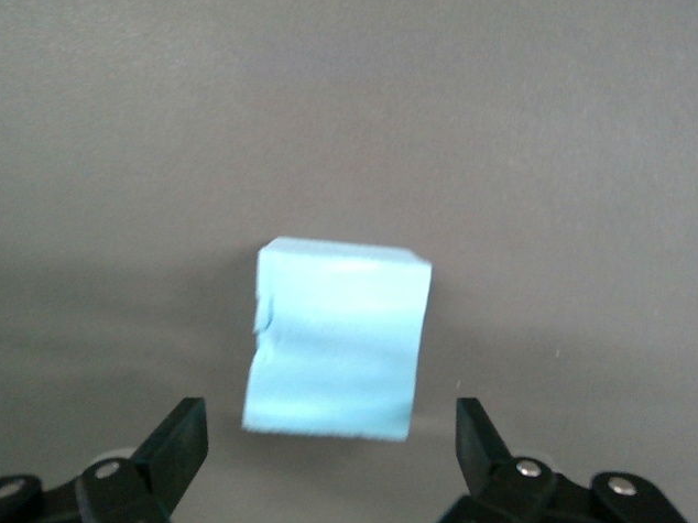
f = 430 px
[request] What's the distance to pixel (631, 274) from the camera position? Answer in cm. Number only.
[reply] 20.9
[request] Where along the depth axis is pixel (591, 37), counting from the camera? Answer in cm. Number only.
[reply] 19.1
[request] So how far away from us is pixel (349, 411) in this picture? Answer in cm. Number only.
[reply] 15.7
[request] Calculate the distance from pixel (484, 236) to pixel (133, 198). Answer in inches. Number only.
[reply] 6.2
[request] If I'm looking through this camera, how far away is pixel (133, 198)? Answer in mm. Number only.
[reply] 184
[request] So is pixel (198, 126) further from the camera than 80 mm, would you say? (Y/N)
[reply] Y
